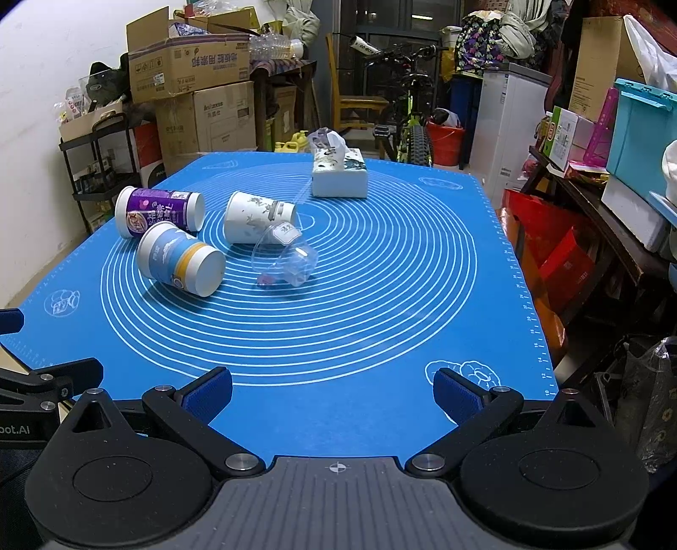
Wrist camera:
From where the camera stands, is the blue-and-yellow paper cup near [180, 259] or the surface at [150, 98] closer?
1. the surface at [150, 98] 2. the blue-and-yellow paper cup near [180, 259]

2

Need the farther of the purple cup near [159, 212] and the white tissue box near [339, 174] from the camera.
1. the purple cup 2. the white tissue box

2

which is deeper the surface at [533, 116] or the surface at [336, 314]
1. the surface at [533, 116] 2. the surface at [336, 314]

1

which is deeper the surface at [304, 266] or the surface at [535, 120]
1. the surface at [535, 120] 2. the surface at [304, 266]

1

